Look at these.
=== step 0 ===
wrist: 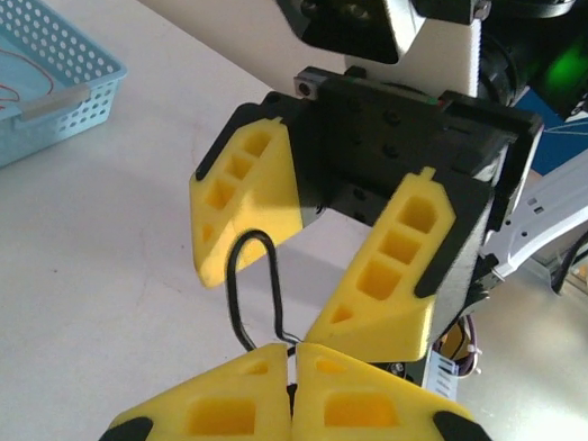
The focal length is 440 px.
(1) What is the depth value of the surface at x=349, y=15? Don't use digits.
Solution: Thirteen centimetres.
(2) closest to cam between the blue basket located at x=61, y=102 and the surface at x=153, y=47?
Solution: The blue basket located at x=61, y=102.
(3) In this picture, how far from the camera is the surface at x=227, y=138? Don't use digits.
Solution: Seventeen centimetres.
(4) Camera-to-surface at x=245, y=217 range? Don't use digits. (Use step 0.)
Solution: Sixteen centimetres.
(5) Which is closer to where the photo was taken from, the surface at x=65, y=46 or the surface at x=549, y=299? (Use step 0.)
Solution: The surface at x=65, y=46.
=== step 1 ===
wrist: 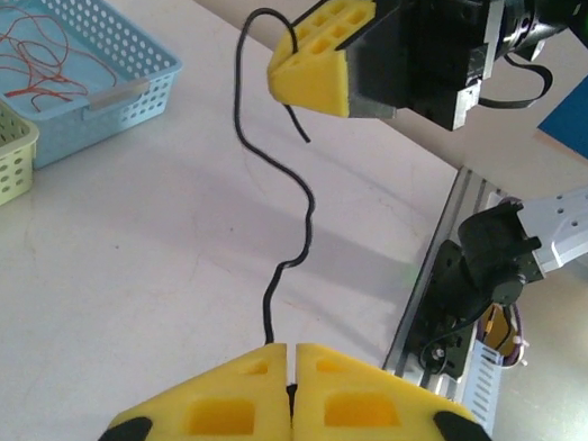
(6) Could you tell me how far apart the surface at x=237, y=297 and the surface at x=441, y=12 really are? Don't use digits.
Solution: Thirty-four centimetres.
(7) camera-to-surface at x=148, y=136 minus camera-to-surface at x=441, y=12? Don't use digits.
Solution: Thirty-five centimetres.
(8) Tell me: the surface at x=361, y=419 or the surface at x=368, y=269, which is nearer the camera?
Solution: The surface at x=361, y=419.
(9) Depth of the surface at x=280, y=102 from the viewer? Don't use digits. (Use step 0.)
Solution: Seventeen centimetres.
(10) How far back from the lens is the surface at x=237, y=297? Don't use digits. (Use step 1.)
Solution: Forty-six centimetres.
